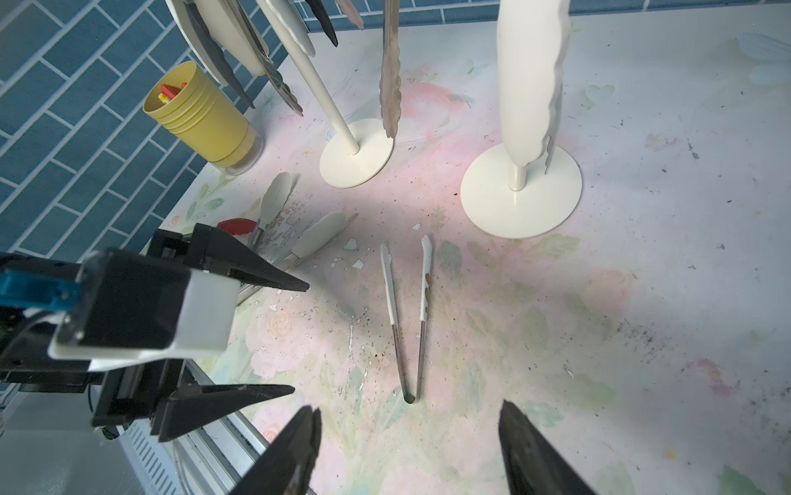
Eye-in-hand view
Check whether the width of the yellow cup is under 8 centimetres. no
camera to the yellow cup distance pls 47.4 centimetres
